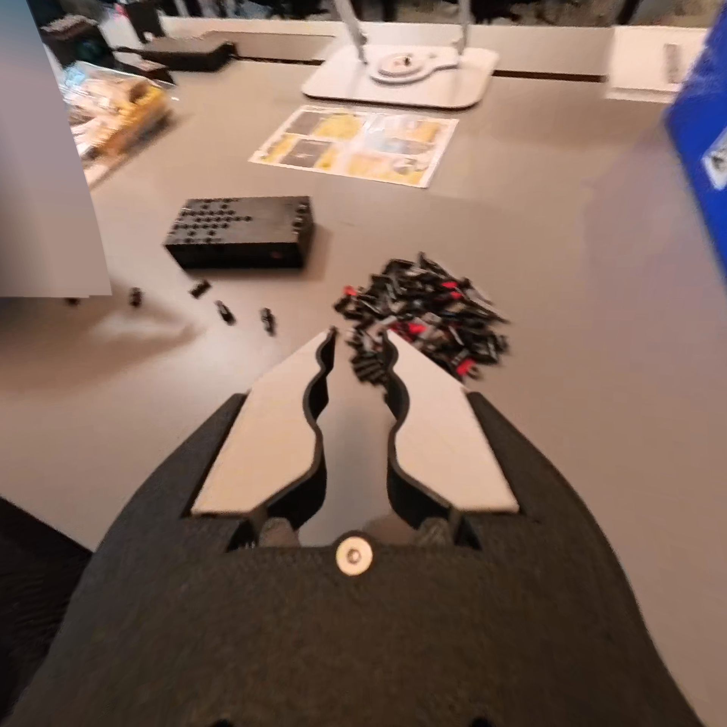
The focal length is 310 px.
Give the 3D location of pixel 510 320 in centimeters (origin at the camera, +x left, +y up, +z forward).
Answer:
(-9.8, 2.9, 20.3)

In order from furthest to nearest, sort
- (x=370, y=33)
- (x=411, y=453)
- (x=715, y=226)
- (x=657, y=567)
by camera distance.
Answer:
(x=370, y=33)
(x=715, y=226)
(x=657, y=567)
(x=411, y=453)

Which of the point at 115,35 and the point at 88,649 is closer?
the point at 88,649

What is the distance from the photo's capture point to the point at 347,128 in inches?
13.52

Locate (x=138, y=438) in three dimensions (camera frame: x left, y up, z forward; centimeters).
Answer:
(13.4, -4.5, 18.2)

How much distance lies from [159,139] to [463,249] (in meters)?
0.389

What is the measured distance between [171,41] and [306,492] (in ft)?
2.353

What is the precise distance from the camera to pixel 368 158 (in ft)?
1.022

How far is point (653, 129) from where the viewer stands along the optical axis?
0.972ft

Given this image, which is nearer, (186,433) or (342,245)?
(186,433)

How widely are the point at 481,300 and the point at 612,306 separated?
8.4 cm

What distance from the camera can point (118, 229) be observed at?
284 millimetres

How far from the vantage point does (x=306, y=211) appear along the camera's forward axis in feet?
0.795

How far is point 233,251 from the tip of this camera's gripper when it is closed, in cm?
14.4

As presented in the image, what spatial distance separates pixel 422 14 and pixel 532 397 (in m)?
3.706

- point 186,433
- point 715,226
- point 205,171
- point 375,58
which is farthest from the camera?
point 375,58

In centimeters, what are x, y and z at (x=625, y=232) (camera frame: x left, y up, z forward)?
(-20.1, 10.0, 23.4)

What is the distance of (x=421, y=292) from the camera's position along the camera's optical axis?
0.701ft

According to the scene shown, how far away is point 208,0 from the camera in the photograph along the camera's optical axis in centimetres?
206.9

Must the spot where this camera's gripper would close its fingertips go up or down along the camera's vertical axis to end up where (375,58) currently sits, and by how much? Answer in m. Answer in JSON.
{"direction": "up", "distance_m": 0.401}

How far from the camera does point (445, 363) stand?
0.599ft

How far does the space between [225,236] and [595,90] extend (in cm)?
43.5

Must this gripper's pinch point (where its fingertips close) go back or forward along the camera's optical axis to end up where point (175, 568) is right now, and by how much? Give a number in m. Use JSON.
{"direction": "back", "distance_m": 0.099}

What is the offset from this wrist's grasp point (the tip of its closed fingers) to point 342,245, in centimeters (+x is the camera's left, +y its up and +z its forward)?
(1.7, 8.3, 9.9)

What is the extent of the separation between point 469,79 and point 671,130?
0.220 meters

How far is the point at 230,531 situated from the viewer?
59 mm

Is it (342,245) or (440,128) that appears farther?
(440,128)
